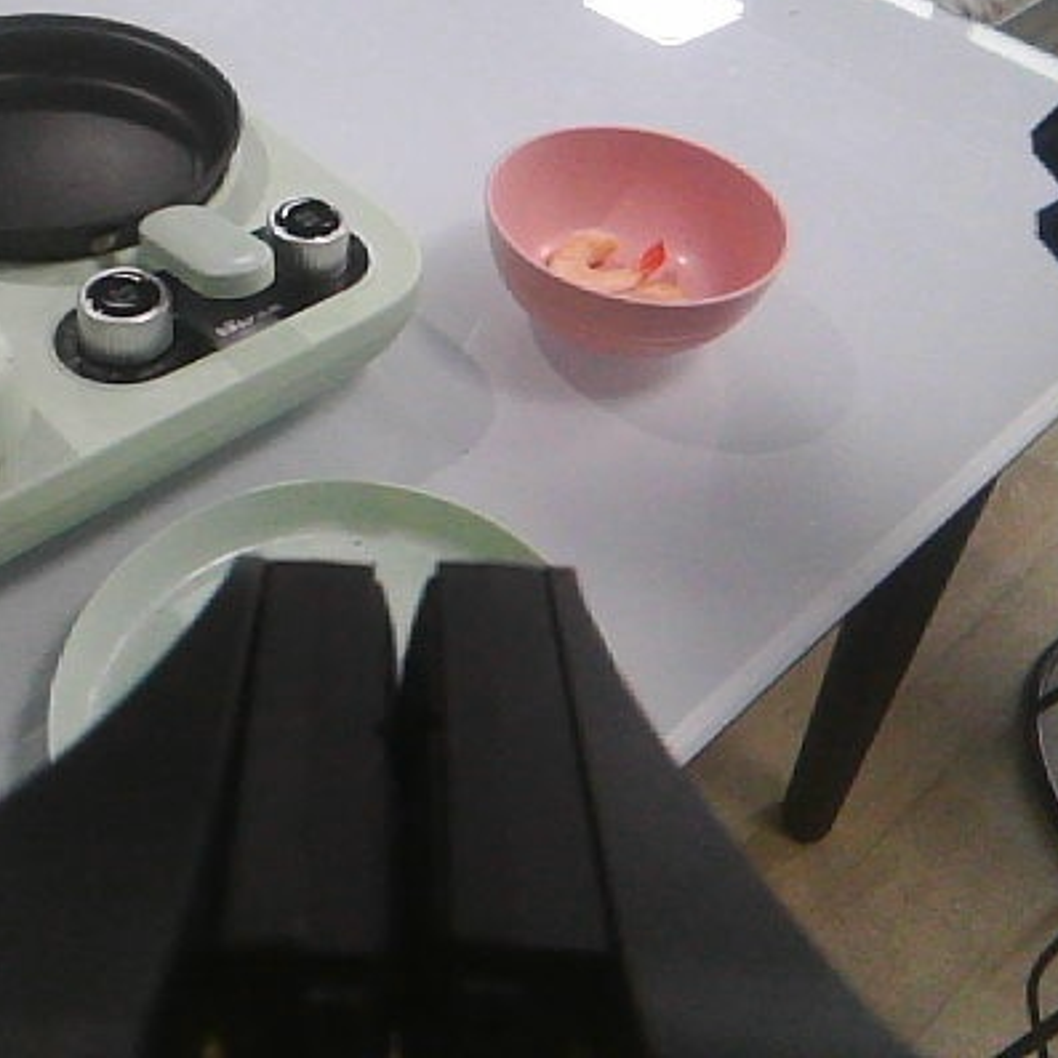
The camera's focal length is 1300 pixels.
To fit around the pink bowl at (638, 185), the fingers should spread 5.2 in.
